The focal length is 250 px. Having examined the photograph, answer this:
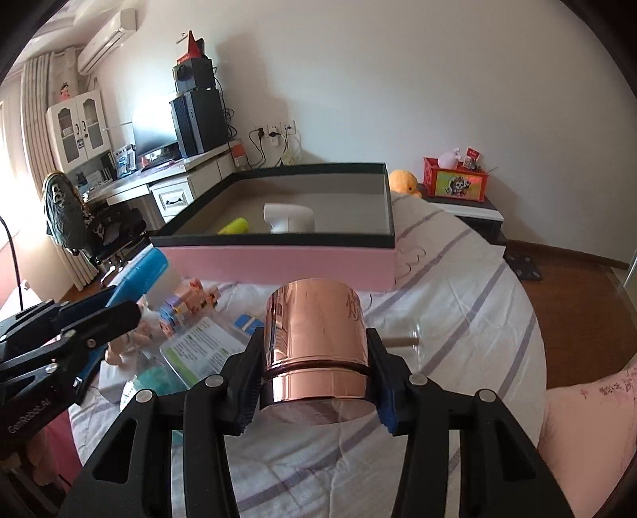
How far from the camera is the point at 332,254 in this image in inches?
8.09

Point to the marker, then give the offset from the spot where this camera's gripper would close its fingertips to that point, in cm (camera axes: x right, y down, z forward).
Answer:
(139, 275), offset (-10.5, -3.5, -0.8)

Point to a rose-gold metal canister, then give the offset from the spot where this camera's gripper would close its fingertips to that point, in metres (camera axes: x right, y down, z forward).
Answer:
(319, 339), offset (0.001, -0.013, -0.043)

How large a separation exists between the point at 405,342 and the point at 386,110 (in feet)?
4.307

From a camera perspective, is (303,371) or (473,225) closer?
(303,371)

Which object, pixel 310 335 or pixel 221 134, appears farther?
pixel 221 134

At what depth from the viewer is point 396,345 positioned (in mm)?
171

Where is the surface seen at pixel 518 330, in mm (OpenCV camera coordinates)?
(177, 50, 154)

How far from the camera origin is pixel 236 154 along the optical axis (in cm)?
127.0

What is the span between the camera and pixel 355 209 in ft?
1.138

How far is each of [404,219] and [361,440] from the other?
0.907ft

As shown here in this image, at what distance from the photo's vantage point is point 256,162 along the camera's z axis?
1379mm

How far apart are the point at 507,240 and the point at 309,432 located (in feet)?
5.883

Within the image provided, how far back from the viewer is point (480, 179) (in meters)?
0.958

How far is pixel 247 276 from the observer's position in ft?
0.807

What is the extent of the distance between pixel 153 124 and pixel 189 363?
177.9 cm

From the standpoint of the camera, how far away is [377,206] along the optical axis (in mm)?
348

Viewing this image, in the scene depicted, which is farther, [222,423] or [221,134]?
[221,134]

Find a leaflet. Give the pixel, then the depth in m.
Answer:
(199, 351), 0.152 m

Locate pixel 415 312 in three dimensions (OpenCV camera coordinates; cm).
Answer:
(8.5, 3.3, 19.2)

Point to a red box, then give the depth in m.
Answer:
[454, 179], 1.009 m
